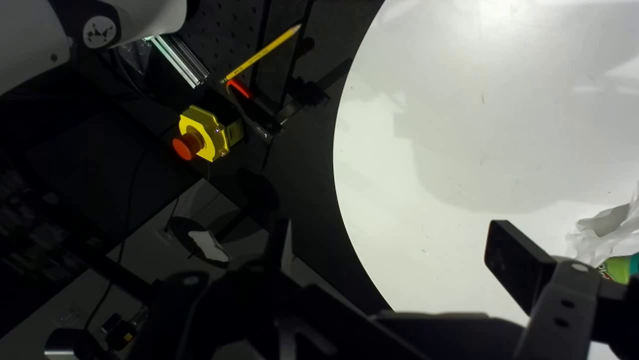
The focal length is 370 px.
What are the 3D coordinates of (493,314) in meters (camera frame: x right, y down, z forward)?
(0.297, 0.226, 0.631)

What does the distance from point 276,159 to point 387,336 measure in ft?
6.325

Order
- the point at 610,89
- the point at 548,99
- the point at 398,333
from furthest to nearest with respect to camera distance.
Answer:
the point at 548,99 > the point at 610,89 > the point at 398,333

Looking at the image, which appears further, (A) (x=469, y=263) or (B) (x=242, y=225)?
(B) (x=242, y=225)

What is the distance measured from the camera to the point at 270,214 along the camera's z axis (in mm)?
2425

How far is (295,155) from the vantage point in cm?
186.7

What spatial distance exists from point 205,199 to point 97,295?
0.856 meters

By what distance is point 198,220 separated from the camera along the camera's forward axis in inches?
97.36

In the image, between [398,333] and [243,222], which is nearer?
[398,333]

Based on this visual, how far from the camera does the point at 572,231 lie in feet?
1.464

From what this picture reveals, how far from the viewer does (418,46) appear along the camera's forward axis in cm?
41.1

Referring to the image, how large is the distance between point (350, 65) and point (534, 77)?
0.214 meters

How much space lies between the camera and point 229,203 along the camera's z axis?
2.593 m

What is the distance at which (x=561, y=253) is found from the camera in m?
0.475

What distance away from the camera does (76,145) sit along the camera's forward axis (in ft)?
8.337

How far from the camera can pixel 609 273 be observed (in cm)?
39.3

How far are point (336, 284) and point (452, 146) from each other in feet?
7.229

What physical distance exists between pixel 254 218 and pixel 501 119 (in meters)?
2.236

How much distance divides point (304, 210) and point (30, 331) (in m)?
1.672

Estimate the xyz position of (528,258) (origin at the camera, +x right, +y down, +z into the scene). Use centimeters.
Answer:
(7.3, 2.6, 12.8)

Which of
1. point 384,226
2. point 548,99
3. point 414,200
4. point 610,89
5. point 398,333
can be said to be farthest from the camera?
point 384,226

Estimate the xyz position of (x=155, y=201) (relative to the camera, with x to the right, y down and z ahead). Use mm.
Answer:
(-1164, 134, 2575)
